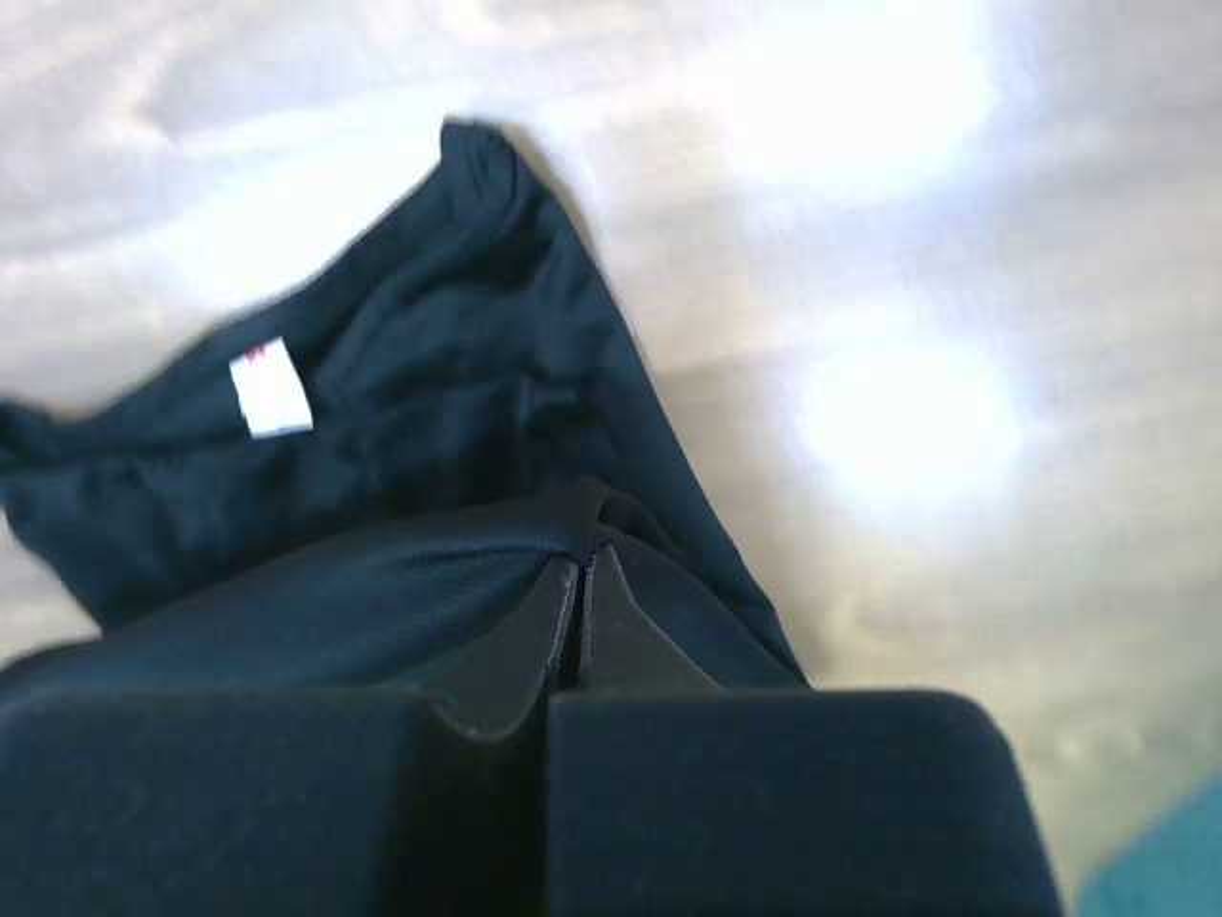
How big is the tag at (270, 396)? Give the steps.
True size ~ 2.9 cm
Endpoints: (255, 349), (283, 434)
Size in the image = sqrt((283 - 255)**2 + (434 - 349)**2) = 89 px
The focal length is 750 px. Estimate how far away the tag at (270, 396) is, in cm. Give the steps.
Depth = focal length * true size / size in the image = 750 * 2.9 / 89 = 24.4 cm
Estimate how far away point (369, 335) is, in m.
0.235
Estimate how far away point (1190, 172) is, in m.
0.202
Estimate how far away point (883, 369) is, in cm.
22.9
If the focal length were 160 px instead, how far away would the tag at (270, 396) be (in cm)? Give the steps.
Depth = focal length * true size / size in the image = 160 * 2.9 / 89 = 5.2 cm
